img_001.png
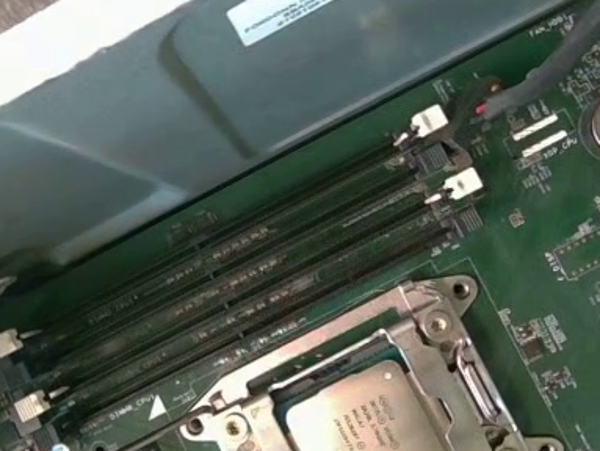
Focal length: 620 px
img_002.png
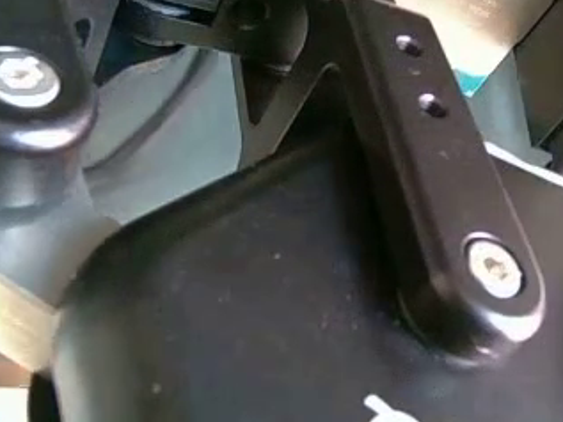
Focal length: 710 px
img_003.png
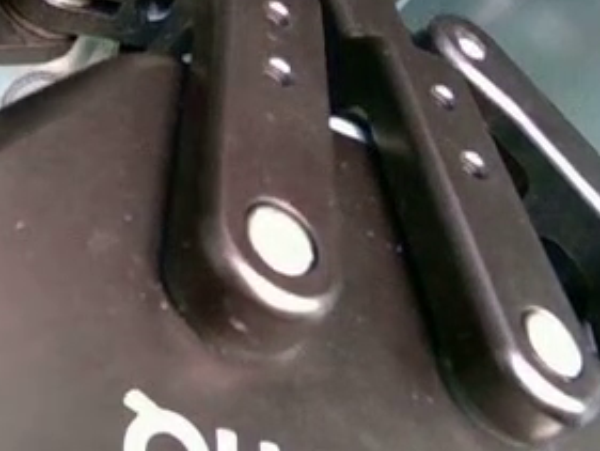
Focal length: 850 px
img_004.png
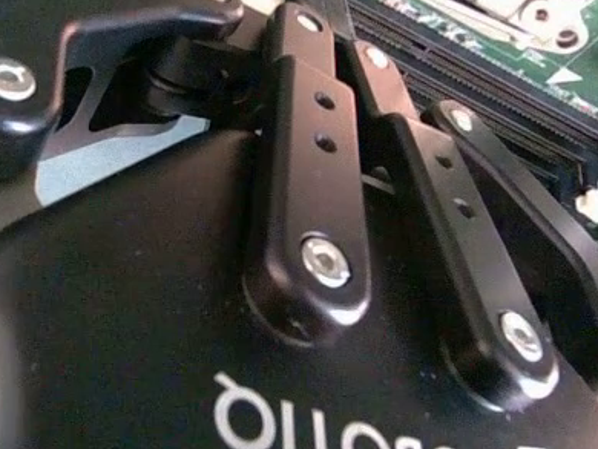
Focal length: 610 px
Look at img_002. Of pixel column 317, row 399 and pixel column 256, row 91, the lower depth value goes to pixel column 317, row 399.
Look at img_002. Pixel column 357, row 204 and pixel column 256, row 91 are 0.05 metres apart.
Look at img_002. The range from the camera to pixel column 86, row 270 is 0.07 metres.
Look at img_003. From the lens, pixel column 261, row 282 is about 0.07 metres away.
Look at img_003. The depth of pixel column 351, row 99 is 0.11 metres.
